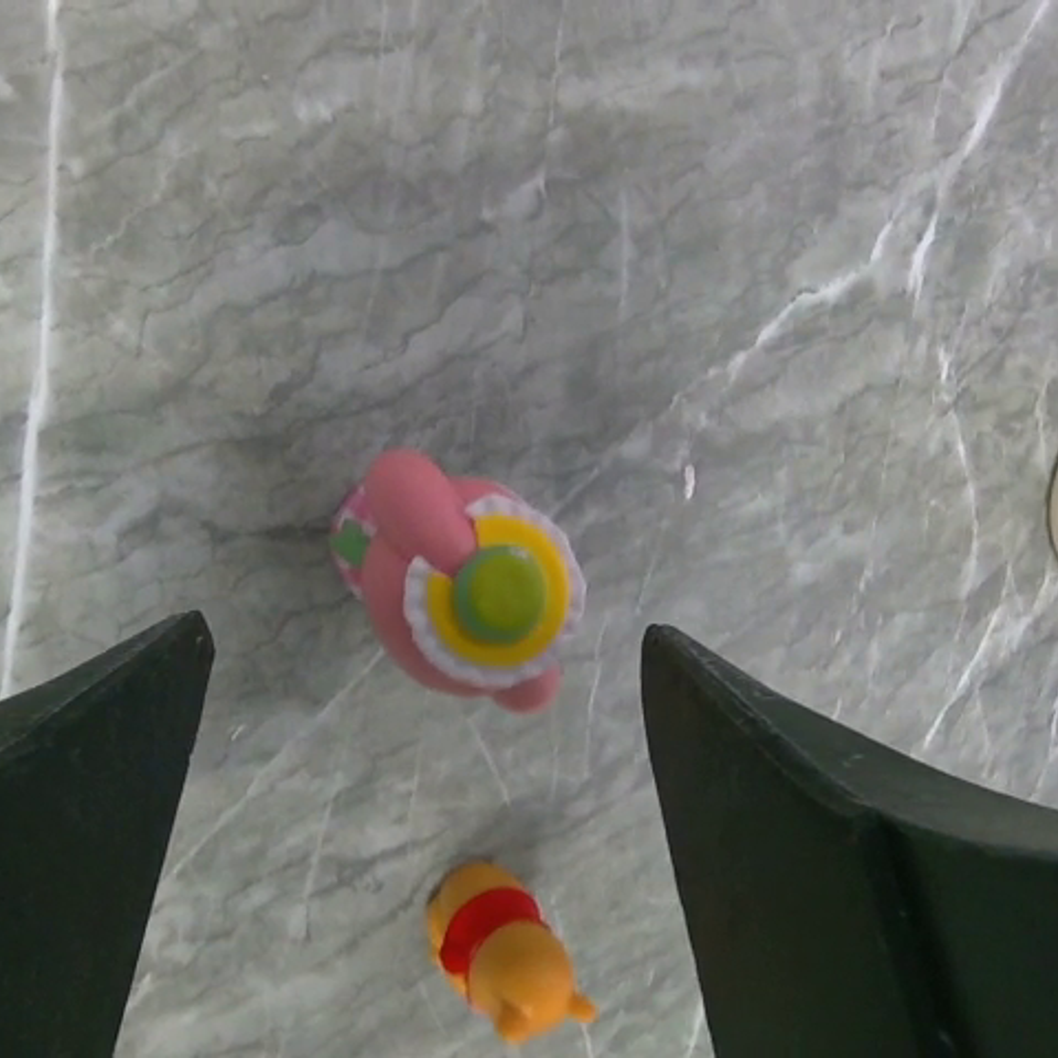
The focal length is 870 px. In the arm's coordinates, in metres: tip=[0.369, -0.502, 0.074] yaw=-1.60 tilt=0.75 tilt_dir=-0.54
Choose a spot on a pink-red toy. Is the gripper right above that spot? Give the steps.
Pink-red toy: at (466, 578)
Spot straight below the gripper: (421, 636)
Gap right in the picture ~ 0.007 m
Gap up in the picture ~ 0.011 m
Picture right, in the arm's axes = (cos(yaw), sin(yaw)) = (cos(-1.60), sin(-1.60)) = (-0.029, -1.000)
Picture up, in the arm's axes = (-sin(yaw), cos(yaw)) = (1.000, -0.029)
Move = gap right * picture right + gap up * picture up = 0.007 * (-0.029, -1.000) + 0.011 * (1.000, -0.029) = (0.011, -0.007) m
Target = tip + move = (0.369, -0.502) + (0.011, -0.007) = (0.380, -0.509) m
Distance to move = sqrt(0.011**2 + (-0.007)**2) = 0.013 m
Lined up (within 0.02 m)? 0.013 < 0.02, so yes
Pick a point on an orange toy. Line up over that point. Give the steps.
Orange toy: at (499, 957)
Spot straight below the gripper: (421, 636)
Gap right in the picture ~ 0.029 m
Gap up in the picture ~ -0.091 m
Picture right, in the arm's axes = (cos(yaw), sin(yaw)) = (cos(-1.60), sin(-1.60)) = (-0.029, -1.000)
Picture up, in the arm's axes = (-sin(yaw), cos(yaw)) = (1.000, -0.029)
Move = gap right * picture right + gap up * picture up = 0.029 * (-0.029, -1.000) + (-0.091) * (1.000, -0.029) = (-0.092, -0.026) m
Target = tip + move = (0.369, -0.502) + (-0.092, -0.026) = (0.277, -0.528) m
Distance to move = sqrt((-0.092)**2 + (-0.026)**2) = 0.096 m
Lined up before moving (within 0.02 m)? 0.096 >= 0.02, so no
